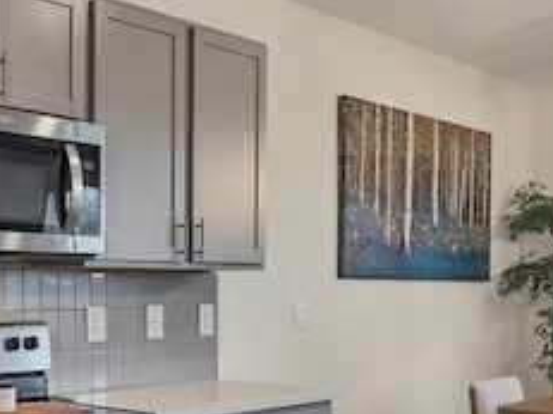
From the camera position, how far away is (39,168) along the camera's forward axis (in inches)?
100

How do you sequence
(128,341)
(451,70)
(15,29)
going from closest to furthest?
(15,29)
(128,341)
(451,70)

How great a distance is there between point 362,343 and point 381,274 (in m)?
0.37

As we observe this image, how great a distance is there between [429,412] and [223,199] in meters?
2.19

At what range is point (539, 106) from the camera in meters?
5.91

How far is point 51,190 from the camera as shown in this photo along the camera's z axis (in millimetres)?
2569

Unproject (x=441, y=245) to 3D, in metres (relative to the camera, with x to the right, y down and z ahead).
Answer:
(0.90, 0.22, 4.96)

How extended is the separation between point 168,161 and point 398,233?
1.90 metres

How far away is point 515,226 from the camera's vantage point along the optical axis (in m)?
5.40

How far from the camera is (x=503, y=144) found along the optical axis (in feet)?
18.5

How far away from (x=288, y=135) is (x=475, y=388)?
1.40 m

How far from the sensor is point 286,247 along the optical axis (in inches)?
156

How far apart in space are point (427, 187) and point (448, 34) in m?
0.80

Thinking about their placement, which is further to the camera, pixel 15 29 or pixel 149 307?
pixel 149 307

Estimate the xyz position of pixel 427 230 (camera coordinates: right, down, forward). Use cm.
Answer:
(80, 14, 486)

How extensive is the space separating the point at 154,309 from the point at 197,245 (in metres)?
0.36

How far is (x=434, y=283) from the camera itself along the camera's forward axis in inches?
194

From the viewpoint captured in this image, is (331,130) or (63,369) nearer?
(63,369)

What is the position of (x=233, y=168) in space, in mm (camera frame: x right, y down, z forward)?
(-164, -137, 3301)

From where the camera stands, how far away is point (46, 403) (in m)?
2.64

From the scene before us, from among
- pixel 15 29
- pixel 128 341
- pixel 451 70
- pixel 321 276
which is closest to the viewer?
pixel 15 29

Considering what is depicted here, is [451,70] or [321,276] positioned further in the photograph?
[451,70]

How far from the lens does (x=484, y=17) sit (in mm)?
4438
